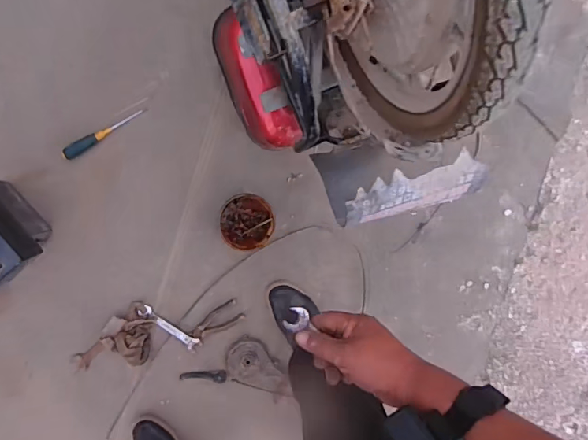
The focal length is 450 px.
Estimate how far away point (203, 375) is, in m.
1.12
